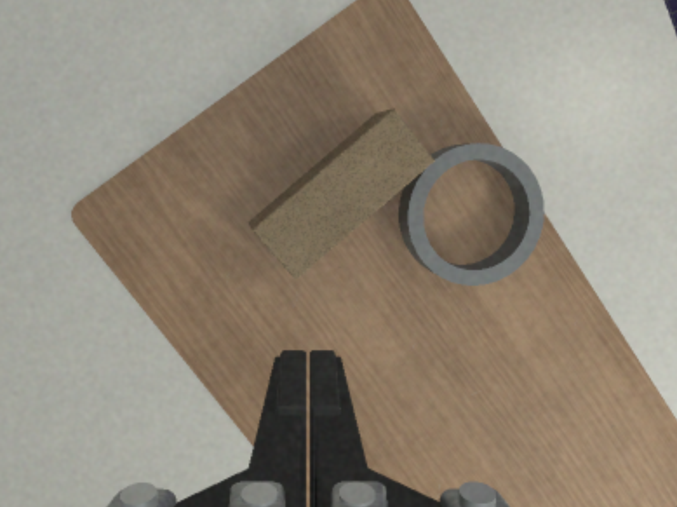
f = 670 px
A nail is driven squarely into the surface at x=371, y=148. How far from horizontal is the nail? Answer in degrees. around 90 degrees
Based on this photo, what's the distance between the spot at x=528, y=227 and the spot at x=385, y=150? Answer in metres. around 0.123 meters
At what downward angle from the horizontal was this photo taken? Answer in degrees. around 77 degrees
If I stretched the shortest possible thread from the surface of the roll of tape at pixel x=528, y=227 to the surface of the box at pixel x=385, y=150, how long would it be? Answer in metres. around 0.005 meters
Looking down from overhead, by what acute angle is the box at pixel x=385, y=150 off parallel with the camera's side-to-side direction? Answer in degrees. around 40 degrees
